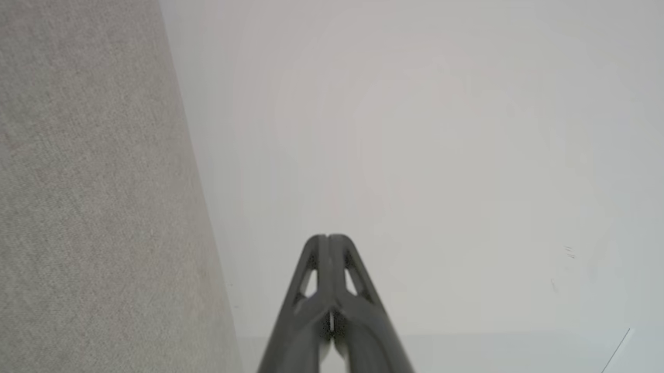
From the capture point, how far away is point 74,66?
0.207 meters

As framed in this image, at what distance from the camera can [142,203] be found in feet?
0.885

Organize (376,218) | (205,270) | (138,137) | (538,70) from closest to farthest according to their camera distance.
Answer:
(138,137) → (205,270) → (538,70) → (376,218)

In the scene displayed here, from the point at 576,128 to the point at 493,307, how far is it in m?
0.376

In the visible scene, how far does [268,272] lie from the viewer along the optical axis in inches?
28.40

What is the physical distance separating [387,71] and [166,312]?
39.6 cm

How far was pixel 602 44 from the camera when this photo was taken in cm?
47.8

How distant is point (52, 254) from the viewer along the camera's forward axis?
0.187 meters

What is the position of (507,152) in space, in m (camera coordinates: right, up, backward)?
(0.261, 0.053, -0.568)

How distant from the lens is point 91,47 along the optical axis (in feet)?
0.727

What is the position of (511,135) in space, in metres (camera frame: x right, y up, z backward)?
(0.262, 0.075, -0.555)

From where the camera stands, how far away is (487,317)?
29.61 inches

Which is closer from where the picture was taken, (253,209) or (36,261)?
(36,261)

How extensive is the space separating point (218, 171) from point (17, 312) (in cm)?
45.7

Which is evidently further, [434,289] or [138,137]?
[434,289]

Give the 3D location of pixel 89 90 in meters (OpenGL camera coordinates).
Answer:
(-0.141, 0.056, -0.218)

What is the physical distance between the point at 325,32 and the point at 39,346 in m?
0.446

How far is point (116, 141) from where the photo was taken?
0.243 metres

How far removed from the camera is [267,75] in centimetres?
53.1

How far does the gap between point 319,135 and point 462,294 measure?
0.416 m

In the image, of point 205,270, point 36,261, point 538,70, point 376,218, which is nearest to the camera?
point 36,261

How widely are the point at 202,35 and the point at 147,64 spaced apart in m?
0.250

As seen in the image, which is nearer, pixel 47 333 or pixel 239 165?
pixel 47 333
